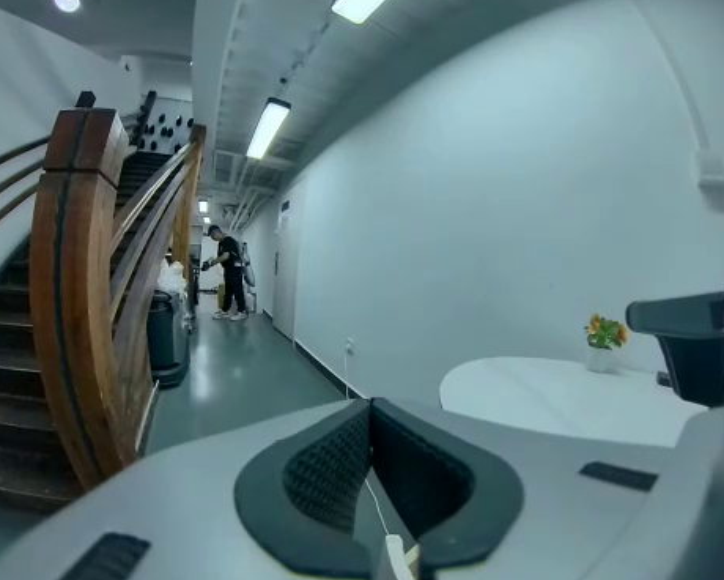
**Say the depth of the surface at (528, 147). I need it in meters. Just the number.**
0.70

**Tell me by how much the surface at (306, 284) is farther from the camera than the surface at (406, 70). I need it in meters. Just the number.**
1.24

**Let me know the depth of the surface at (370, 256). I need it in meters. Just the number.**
1.54

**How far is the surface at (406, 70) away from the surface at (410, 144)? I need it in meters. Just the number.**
0.63

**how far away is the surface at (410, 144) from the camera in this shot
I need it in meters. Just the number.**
1.23

